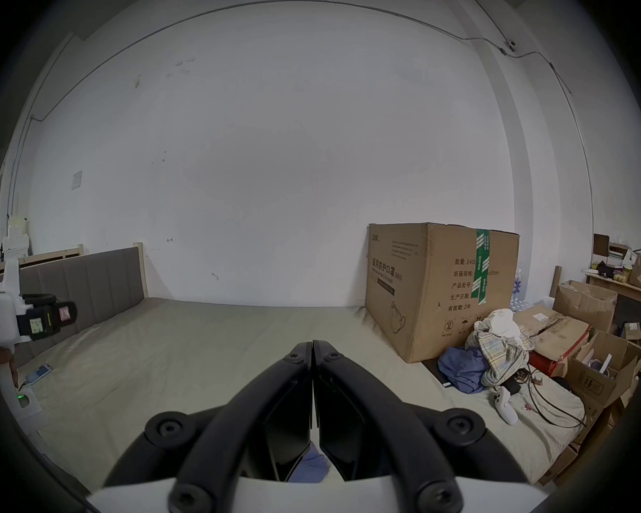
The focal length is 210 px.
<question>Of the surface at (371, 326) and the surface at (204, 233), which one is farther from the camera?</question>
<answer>the surface at (204, 233)</answer>
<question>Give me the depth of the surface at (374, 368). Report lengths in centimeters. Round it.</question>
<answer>about 62 cm</answer>
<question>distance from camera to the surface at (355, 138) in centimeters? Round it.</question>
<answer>about 110 cm</answer>
